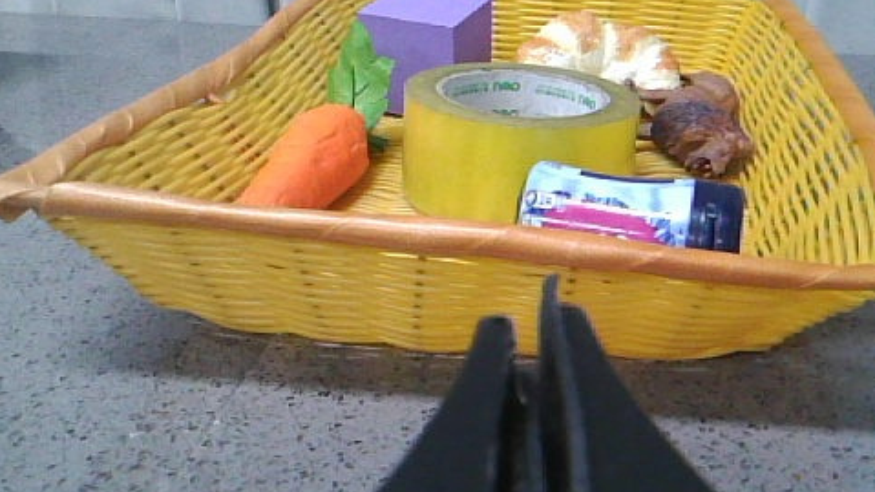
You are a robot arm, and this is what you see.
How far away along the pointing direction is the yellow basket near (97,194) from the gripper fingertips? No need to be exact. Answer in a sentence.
The forward distance from the fingertips along the tool axis to the yellow basket near (97,194) is 6 in.
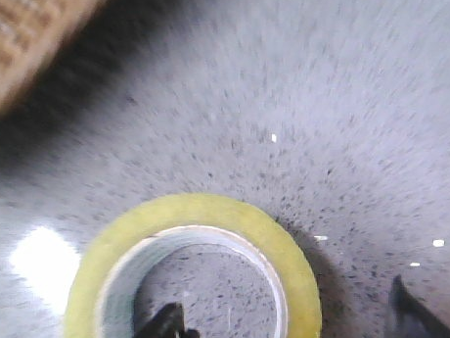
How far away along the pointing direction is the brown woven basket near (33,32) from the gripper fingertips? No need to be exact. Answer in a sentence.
The forward distance from the fingertips along the tool axis to the brown woven basket near (33,32) is 5 in.
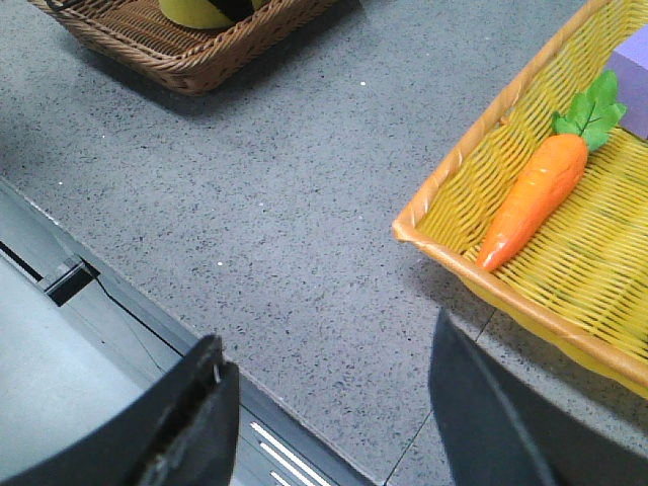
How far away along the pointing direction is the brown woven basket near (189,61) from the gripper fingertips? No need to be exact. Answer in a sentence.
The forward distance from the fingertips along the tool axis to the brown woven basket near (189,61) is 13 in.
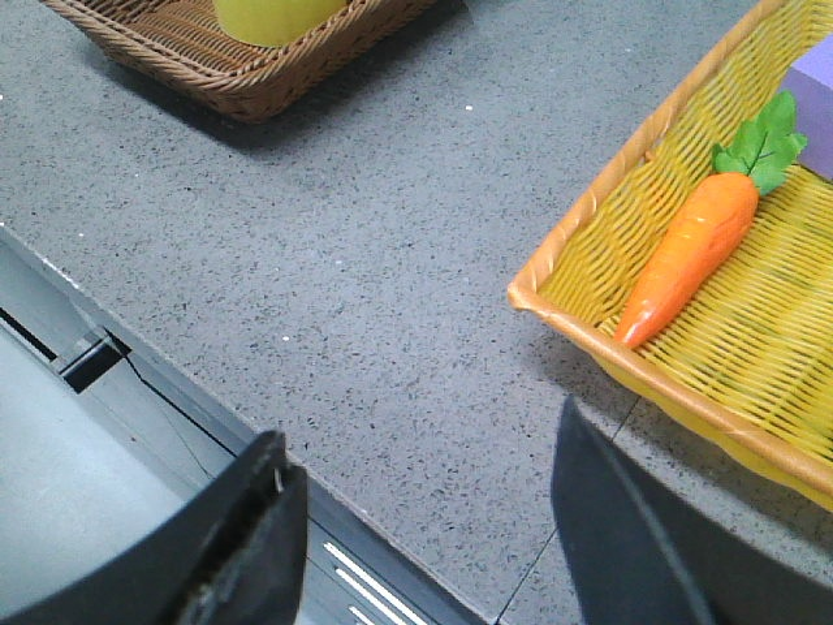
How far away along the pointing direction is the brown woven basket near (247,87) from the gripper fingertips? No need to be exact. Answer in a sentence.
The forward distance from the fingertips along the tool axis to the brown woven basket near (247,87) is 13 in.
